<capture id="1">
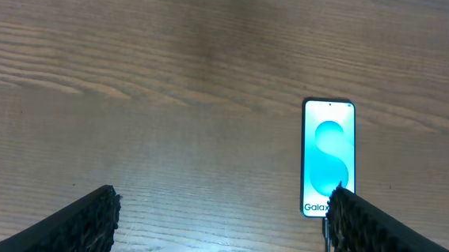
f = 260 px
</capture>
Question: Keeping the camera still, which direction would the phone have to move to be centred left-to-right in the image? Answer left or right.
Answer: left

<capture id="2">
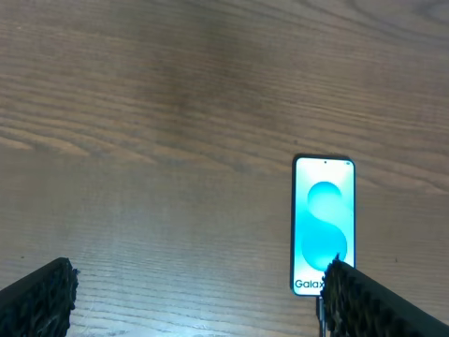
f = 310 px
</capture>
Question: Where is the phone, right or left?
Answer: right

